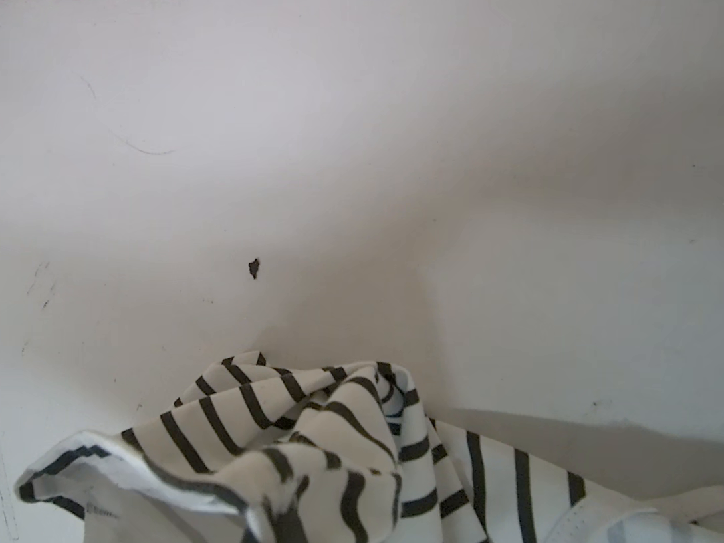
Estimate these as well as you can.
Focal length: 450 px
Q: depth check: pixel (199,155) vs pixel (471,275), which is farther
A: pixel (199,155)
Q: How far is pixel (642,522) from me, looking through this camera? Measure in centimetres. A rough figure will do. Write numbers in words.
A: twenty centimetres
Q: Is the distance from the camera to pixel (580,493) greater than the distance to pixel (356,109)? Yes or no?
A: no
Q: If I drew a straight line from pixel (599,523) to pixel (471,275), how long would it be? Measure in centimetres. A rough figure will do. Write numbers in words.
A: eleven centimetres
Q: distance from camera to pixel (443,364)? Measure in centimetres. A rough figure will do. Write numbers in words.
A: twenty-three centimetres
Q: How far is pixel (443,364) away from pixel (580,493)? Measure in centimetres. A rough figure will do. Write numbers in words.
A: seven centimetres
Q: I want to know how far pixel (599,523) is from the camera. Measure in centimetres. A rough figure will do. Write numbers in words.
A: twenty centimetres
